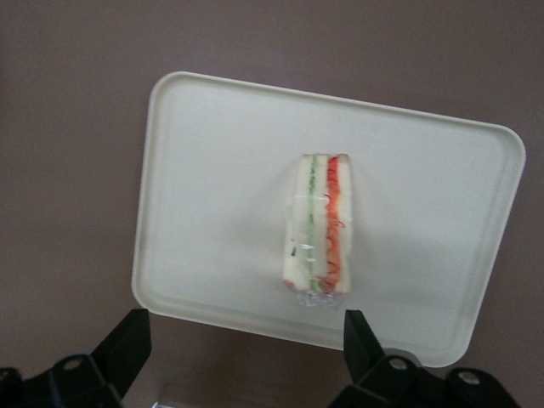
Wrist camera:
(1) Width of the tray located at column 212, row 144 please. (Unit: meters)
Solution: Roughly 0.269 meters.
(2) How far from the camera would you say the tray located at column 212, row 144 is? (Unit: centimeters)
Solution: Roughly 34.7 centimeters.
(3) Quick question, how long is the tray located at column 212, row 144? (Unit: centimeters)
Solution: Roughly 38.6 centimeters.
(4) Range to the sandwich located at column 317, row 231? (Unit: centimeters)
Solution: Roughly 30.6 centimeters.
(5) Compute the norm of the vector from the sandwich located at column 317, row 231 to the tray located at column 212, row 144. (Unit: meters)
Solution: Roughly 0.144 meters.
